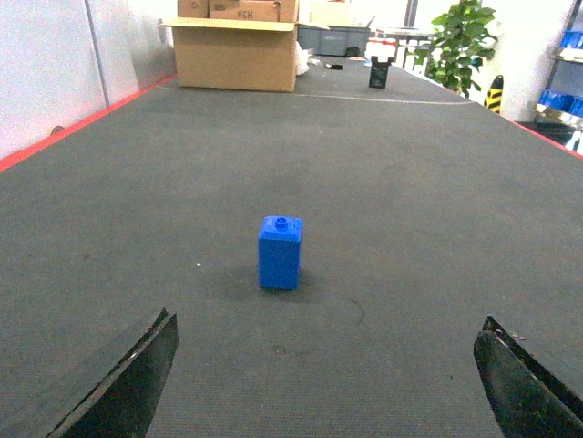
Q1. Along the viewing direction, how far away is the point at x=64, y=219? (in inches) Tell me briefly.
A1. From where the picture was taken, the point at x=64, y=219 is about 21.4in away.

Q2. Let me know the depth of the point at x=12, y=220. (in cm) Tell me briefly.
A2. Seen from the camera, the point at x=12, y=220 lies at a depth of 53.6cm.

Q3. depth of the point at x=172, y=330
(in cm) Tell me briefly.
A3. The point at x=172, y=330 lies at roughly 9.8cm from the camera.

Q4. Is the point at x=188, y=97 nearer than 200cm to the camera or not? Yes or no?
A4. Yes.

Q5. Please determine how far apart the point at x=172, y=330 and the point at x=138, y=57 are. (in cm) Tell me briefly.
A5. The distance separating the point at x=172, y=330 and the point at x=138, y=57 is roughly 150.5cm.

